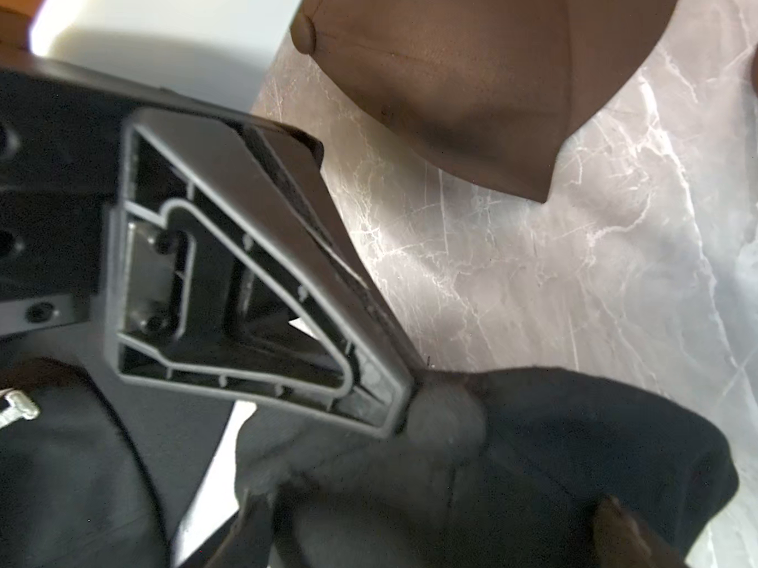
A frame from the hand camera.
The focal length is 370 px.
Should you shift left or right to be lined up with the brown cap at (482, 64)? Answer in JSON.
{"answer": "right"}
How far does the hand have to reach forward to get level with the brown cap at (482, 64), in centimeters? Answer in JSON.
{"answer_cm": 14.4}
